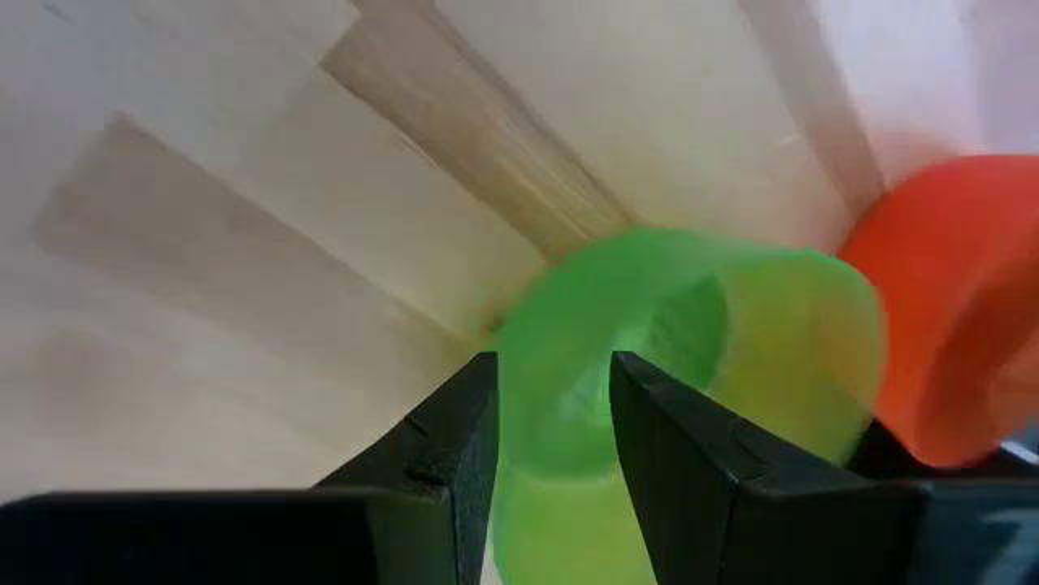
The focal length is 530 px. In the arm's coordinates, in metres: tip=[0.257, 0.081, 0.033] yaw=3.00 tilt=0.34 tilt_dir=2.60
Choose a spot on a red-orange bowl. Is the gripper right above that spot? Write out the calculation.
Red-orange bowl: at (958, 325)
Going straight down, the gripper lands at: (515, 300)
Offset right in the image ≈ 0.125 m
Offset up in the image ≈ -0.011 m
Image right, in the arm's axes = (cos(yaw), sin(yaw)) = (cos(3.00), sin(3.00)) = (-0.990, 0.141)
Image up, in the arm's axes = (-sin(yaw), cos(yaw)) = (-0.141, -0.990)
Move = offset right * image right + offset up * image up = 0.125 * (-0.990, 0.141) + (-0.011) * (-0.141, -0.990) = (-0.122, 0.029) m
Goal = tip + move = (0.257, 0.081) + (-0.122, 0.029) = (0.135, 0.110) m
Distance to move = sqrt((-0.122)^2 + 0.029^2) = 0.125 m
Lined up (within 0.02 m)? 0.125 >= 0.02, so no
